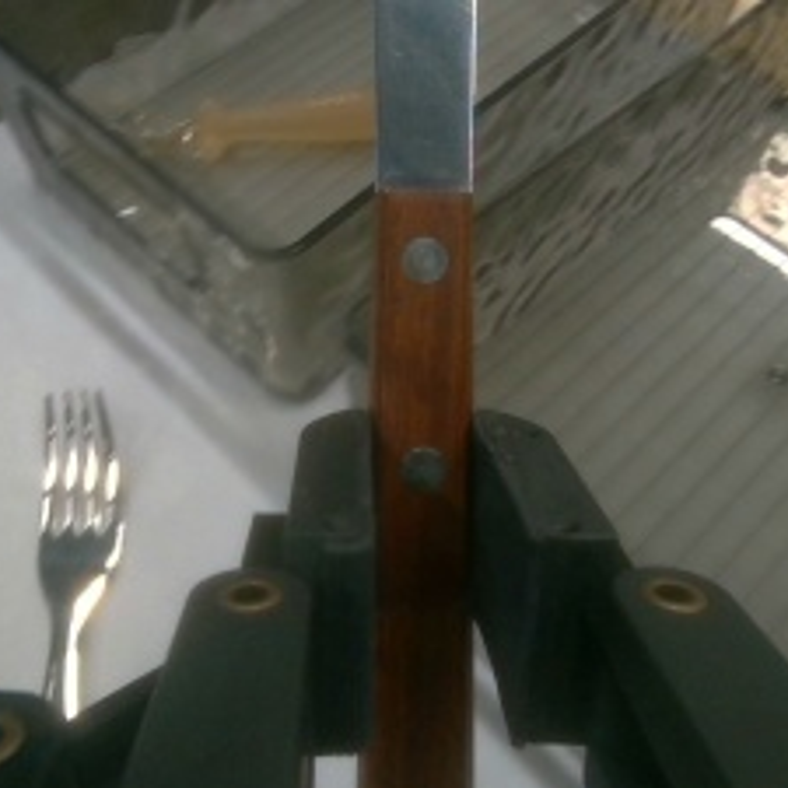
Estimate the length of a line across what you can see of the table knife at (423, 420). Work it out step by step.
True size ~ 1.1 cm
Edge pixels: (374, 420), (472, 420)
Size in pixels = 472 - 374 = 98 px
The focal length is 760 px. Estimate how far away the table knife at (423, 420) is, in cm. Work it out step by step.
Depth = focal length * true size / size in pixels = 760 * 1.1 / 98 = 8.5 cm
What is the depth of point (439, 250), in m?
0.084
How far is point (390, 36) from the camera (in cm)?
8.6
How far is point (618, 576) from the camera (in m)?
0.070
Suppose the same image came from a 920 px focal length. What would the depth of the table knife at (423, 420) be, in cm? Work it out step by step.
Depth = focal length * true size / size in pixels = 920 * 1.1 / 98 = 10.3 cm
